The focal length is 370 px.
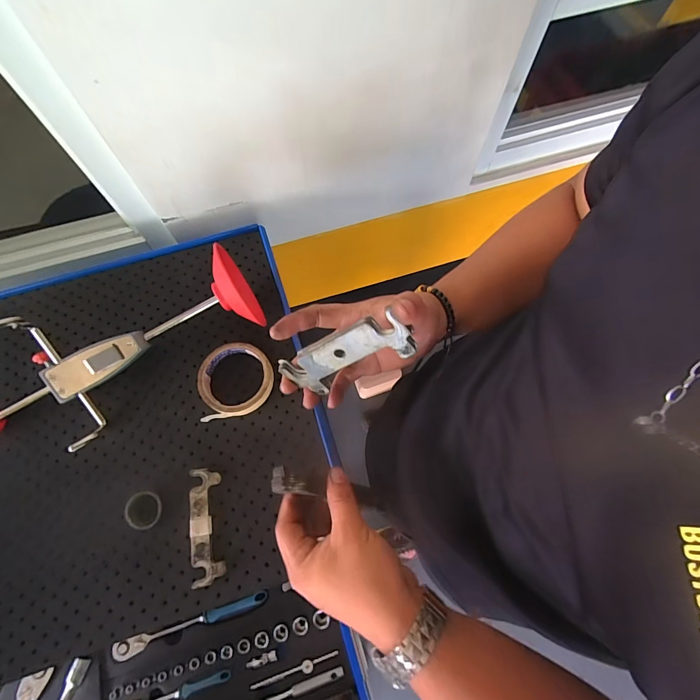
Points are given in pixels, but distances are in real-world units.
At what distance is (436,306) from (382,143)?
337 mm

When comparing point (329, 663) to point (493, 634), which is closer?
point (493, 634)

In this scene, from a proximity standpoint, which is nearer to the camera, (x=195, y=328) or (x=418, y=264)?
(x=195, y=328)

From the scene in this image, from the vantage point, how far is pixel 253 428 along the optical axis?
1.518 feet

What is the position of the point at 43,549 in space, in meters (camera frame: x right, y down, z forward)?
(-0.346, 0.225, 0.423)

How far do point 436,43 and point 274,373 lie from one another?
1.498 feet

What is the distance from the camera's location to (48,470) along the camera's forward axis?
0.45 meters

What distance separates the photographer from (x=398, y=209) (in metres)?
0.70

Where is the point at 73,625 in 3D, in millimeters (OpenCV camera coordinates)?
(-290, 290, 393)

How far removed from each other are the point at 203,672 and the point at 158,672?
5.4 cm

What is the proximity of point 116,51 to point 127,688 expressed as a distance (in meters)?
0.69

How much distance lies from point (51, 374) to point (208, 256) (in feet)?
0.81

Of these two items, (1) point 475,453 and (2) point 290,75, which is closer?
(1) point 475,453

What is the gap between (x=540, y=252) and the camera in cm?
35.2

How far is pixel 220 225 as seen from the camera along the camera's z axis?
0.61m

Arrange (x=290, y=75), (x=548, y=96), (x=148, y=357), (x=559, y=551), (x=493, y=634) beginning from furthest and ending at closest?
(x=548, y=96), (x=148, y=357), (x=290, y=75), (x=493, y=634), (x=559, y=551)

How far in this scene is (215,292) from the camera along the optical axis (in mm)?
459

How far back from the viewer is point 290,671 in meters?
0.45

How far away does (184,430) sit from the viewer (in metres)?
0.47

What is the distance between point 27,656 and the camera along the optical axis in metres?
0.38

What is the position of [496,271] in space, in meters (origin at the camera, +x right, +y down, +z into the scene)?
(0.143, -0.077, 0.366)

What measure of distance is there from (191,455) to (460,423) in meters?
0.32

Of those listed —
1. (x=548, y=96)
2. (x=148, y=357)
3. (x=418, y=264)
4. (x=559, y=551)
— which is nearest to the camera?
(x=559, y=551)
